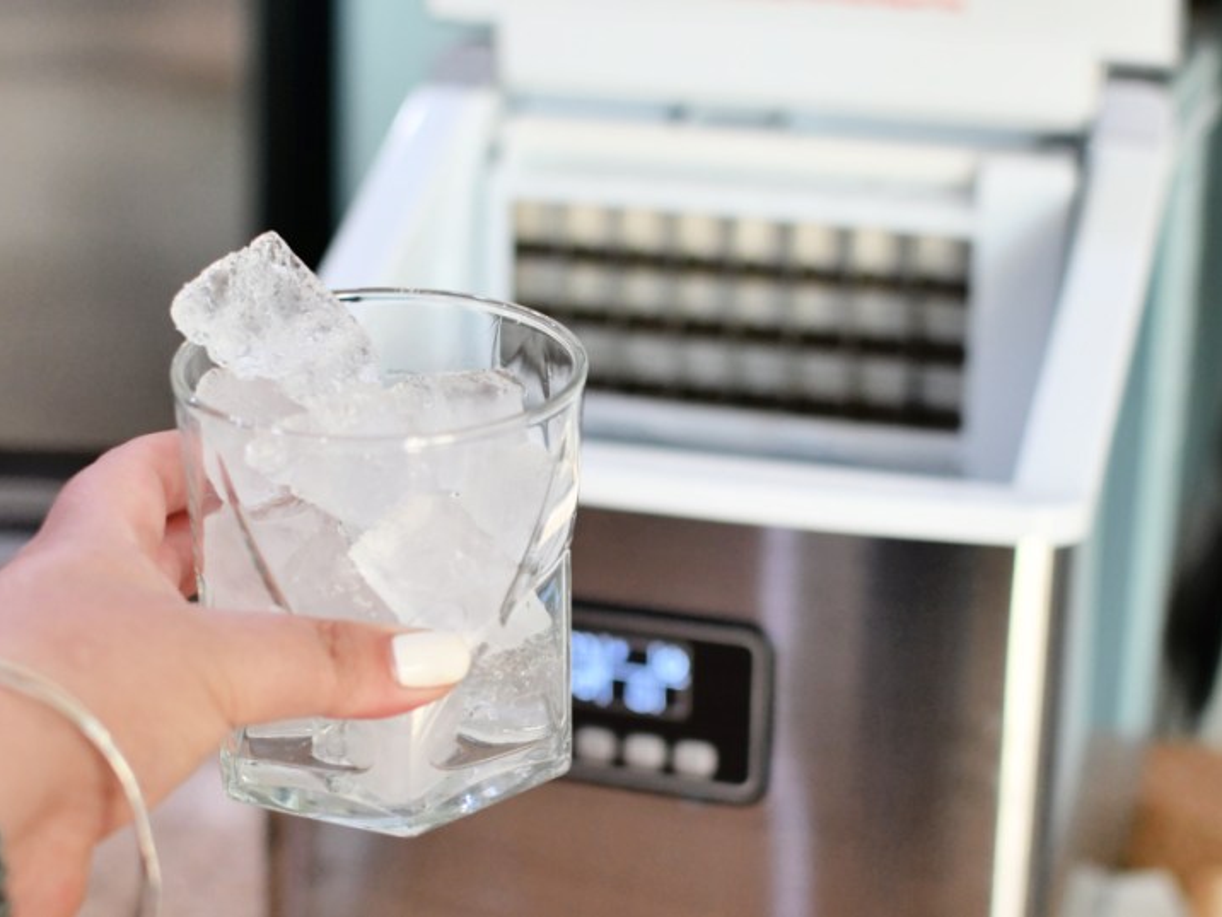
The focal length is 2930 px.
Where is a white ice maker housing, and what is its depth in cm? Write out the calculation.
Location: (799, 186)
Opposite edges: (352, 214), (1127, 361)
Size in pixels = √((1127 − 352)² + (361 − 214)²) = 789 px
True size ≈ 27.0 cm
Depth = focal length × true size ÷ size in pixels = 2930 × 27.0 ÷ 789 = 100.3 cm
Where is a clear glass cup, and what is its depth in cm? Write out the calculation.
Location: (408, 559)
Opposite edges: (396, 832), (413, 291)
Size in pixels = √((413 − 396)² + (832 − 291)²) = 541 px
True size ≈ 11.4 cm
Depth = focal length × true size ÷ size in pixels = 2930 × 11.4 ÷ 541 = 61.7 cm
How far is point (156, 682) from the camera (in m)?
0.59
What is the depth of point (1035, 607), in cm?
85.4
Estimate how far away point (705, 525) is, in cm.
88.0
